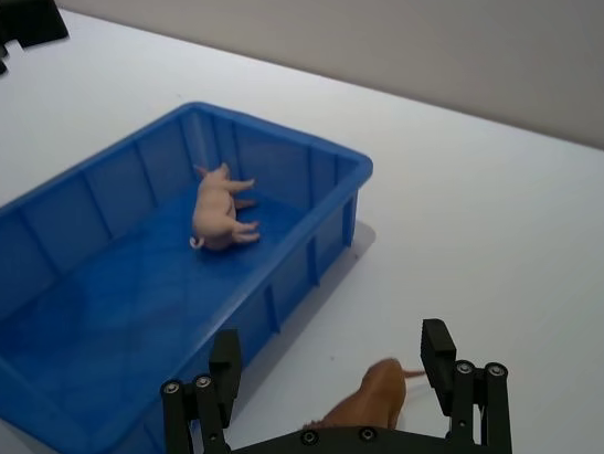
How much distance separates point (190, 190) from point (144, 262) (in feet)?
0.29

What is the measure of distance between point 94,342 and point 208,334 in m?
0.12

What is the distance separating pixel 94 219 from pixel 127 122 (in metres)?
0.22

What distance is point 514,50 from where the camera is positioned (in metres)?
0.44

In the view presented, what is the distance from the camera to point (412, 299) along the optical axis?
30.4cm

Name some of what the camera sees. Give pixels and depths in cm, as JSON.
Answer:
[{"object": "blue plastic box", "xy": [287, 148], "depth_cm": 33.7}, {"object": "pale pink pig doll", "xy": [219, 204], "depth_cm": 33.5}, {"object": "brown shaggy lion doll", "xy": [366, 394], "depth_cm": 20.3}, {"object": "white tabletop", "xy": [519, 236], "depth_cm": 34.7}]

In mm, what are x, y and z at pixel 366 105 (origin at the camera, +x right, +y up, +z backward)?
(77, 145, -517)

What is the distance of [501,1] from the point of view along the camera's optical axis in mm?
417

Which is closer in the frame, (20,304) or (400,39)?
(20,304)

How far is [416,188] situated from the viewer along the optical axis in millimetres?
398

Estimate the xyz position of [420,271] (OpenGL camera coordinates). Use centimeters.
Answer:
(8.9, -3.3, -32.3)

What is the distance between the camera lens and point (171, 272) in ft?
1.06

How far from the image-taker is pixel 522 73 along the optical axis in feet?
1.46

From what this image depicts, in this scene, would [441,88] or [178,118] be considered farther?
[441,88]

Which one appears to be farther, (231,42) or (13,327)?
(231,42)

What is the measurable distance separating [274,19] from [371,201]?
1.102 ft

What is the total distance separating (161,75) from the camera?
59.5 cm

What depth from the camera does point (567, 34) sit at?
402mm
